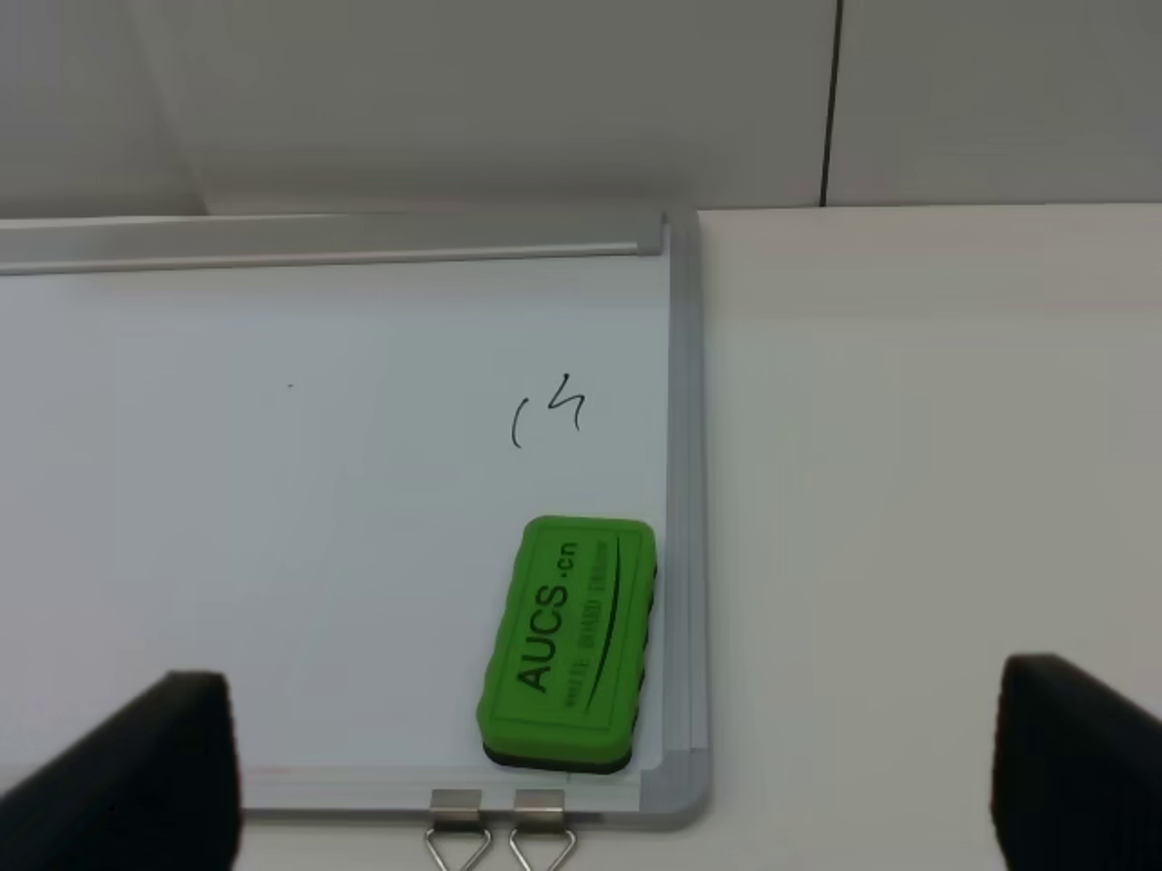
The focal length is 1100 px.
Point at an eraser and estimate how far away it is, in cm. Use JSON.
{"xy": [569, 643], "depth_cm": 41.9}
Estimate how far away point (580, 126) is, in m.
0.66
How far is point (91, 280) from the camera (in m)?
0.66
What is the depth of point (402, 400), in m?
0.57
